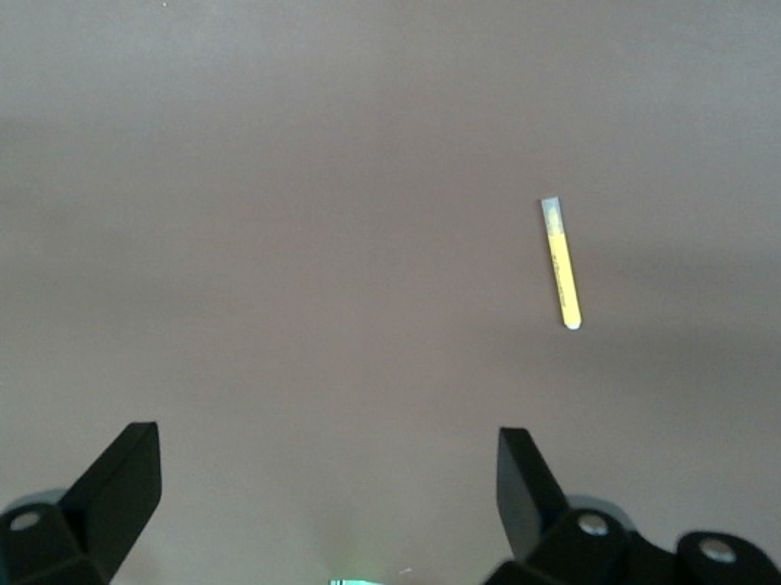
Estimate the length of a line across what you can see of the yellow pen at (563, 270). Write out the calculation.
Actual size ≈ 13.2 cm
Edges: (549, 198), (574, 328)
Apparent size = √((574 - 549)² + (328 - 198)²) = 132 px
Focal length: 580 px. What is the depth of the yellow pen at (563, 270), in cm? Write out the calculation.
Distance = focal length × actual size / apparent size = 580 × 13.2 / 132 = 58.0 cm
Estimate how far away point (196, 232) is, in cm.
58.8
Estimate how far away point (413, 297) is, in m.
0.58
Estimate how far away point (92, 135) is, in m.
0.58
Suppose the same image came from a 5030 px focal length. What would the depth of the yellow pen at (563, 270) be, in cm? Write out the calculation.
Distance = focal length × actual size / apparent size = 5030 × 13.2 / 132 = 503.0 cm
